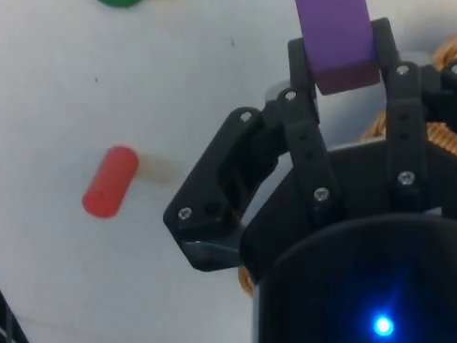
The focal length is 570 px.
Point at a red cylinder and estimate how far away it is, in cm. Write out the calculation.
Location: (103, 198)
Edges: (95, 173), (126, 189)
Size in the image = √((126 − 95)² + (189 − 173)²) = 35 px
Physical size ≈ 2.8 cm
Depth = focal length × physical size ÷ size in the image = 570 × 2.8 ÷ 35 = 45.6 cm
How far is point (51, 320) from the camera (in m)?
0.632
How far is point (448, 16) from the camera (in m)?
0.404
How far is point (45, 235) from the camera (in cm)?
55.7
